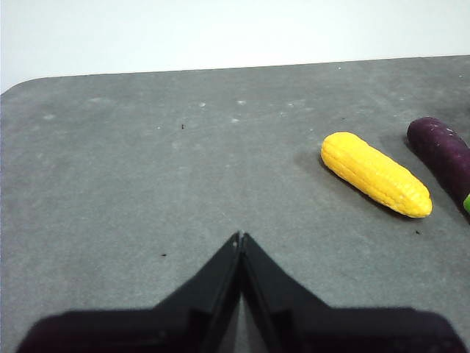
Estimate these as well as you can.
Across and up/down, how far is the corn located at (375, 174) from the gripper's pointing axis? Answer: 0.127 m right and 0.036 m down
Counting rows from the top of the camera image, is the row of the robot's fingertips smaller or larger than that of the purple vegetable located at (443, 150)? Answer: larger
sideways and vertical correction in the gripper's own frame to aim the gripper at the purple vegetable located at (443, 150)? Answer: 0.212 m right and 0.025 m down
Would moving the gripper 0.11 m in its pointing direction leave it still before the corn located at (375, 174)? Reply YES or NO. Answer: YES
